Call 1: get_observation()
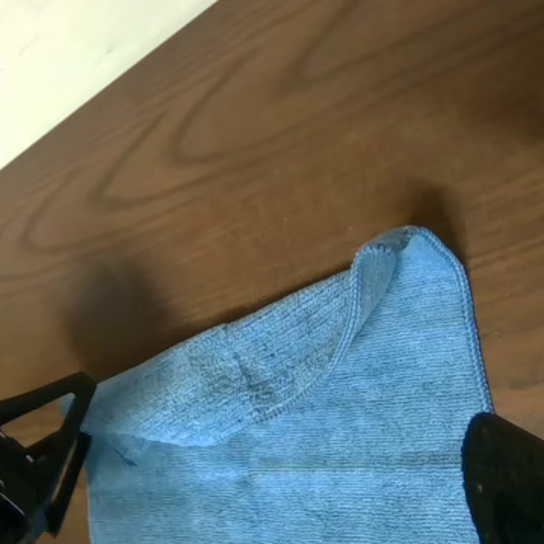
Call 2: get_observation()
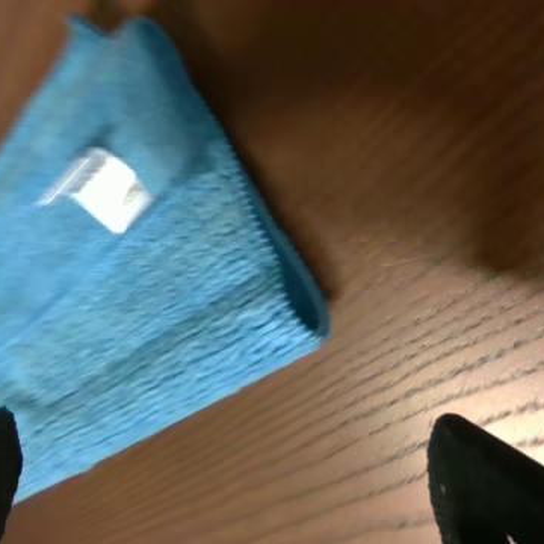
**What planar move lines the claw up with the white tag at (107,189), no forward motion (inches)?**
left: 1.4, up: 1.1

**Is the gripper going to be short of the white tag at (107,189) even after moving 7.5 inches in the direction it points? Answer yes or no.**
no

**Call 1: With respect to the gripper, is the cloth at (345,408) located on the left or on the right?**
right

